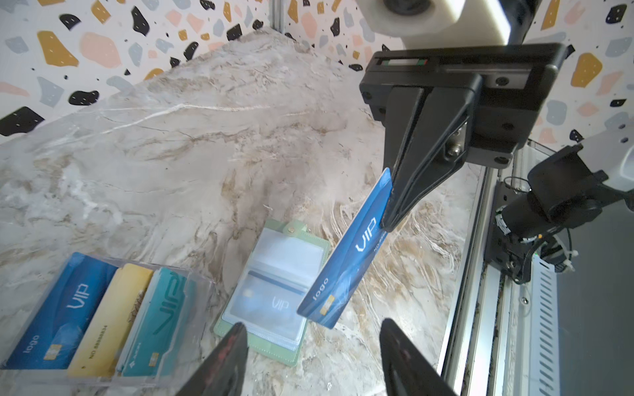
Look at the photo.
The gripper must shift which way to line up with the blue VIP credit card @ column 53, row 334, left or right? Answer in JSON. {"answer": "left"}
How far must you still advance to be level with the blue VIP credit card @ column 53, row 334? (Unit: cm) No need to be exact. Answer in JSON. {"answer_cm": 7}
